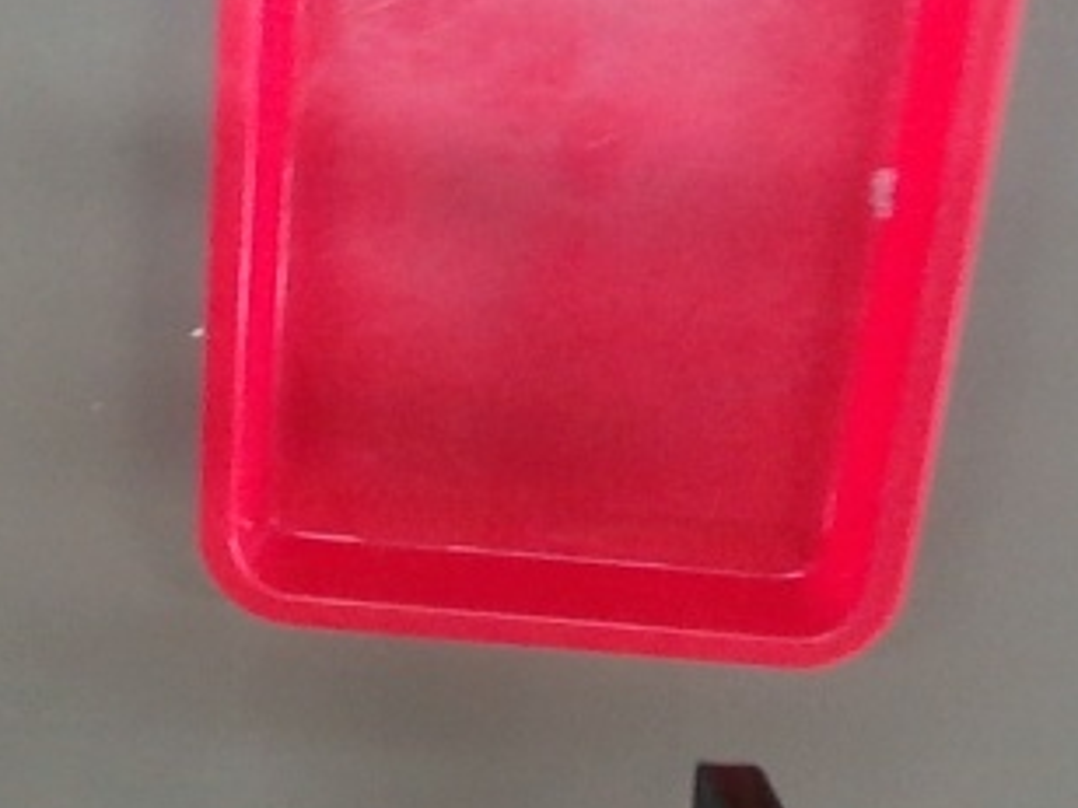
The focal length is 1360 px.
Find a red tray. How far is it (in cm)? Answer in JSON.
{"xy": [271, 152], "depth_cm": 48.8}
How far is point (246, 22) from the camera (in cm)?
45.7
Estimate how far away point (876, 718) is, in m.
0.549
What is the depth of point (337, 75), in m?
0.488
